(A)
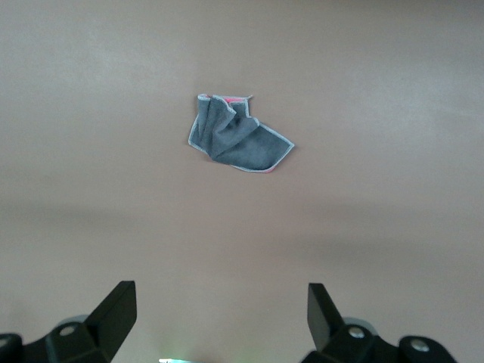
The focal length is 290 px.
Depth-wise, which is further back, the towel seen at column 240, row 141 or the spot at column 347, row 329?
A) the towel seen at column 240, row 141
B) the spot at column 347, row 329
A

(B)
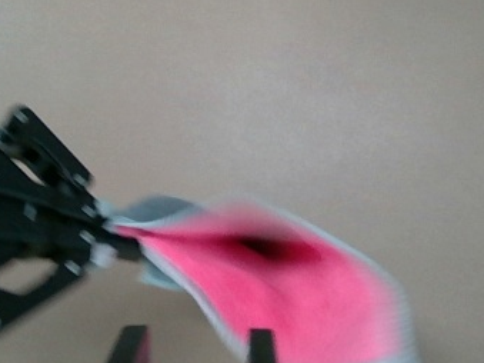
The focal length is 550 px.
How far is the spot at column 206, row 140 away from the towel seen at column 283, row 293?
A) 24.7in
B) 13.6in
B

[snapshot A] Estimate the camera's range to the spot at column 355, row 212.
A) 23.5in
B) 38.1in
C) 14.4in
A

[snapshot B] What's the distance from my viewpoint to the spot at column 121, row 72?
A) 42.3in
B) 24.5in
B

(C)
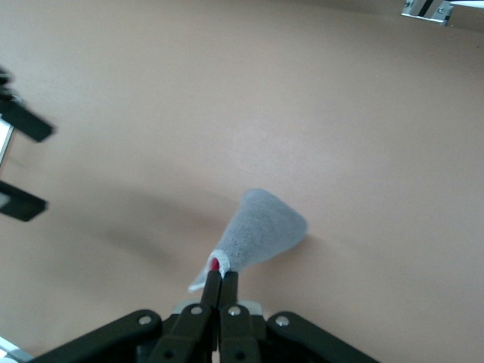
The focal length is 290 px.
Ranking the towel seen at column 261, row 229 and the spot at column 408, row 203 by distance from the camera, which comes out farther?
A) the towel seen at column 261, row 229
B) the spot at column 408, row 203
B

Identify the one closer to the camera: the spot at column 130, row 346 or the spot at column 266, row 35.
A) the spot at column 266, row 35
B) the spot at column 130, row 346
B

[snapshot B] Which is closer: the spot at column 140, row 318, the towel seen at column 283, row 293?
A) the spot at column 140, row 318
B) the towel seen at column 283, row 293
B

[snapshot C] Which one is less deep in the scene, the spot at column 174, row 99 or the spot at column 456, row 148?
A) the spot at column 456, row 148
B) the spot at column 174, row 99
A

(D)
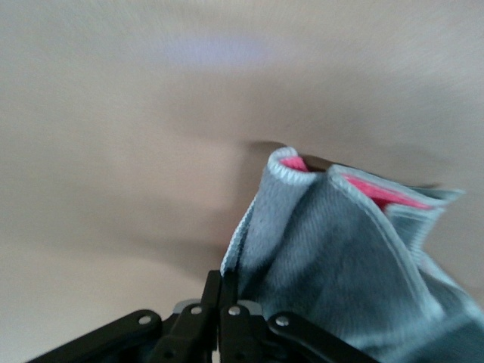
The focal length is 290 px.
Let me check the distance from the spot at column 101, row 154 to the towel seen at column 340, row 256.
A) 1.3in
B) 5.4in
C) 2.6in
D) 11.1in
B

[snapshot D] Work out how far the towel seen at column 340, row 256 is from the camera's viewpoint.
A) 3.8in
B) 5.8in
B

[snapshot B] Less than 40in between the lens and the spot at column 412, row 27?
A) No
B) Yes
B

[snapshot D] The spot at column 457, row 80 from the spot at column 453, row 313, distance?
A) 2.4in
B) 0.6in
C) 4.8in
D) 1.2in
C

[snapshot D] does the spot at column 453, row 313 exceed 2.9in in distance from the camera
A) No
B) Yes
B

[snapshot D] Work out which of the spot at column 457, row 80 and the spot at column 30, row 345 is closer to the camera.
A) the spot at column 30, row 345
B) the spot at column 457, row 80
B

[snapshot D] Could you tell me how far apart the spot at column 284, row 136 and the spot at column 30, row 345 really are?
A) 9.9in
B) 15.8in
A

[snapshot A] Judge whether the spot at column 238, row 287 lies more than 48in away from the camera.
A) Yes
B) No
B

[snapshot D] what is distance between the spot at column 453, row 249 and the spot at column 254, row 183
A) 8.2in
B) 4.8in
B

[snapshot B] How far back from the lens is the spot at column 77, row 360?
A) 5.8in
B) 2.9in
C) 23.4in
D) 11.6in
C

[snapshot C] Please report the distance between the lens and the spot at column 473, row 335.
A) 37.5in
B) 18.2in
B

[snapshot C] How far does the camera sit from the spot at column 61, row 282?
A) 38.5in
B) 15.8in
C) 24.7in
C

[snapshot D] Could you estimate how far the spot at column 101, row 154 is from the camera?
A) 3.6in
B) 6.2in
B

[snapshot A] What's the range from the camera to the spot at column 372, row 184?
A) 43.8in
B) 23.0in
B

